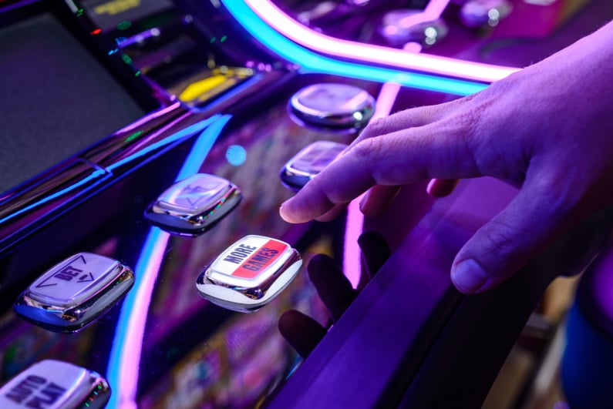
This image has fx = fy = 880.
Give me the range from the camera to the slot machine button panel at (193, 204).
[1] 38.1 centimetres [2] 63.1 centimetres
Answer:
[1] 38.1 centimetres
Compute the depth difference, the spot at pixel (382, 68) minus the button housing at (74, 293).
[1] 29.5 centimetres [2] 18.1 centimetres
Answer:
[2] 18.1 centimetres
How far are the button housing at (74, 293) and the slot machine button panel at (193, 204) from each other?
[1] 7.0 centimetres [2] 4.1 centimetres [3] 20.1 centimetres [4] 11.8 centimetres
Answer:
[1] 7.0 centimetres
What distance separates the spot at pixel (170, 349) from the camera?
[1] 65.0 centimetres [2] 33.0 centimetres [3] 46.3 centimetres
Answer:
[2] 33.0 centimetres
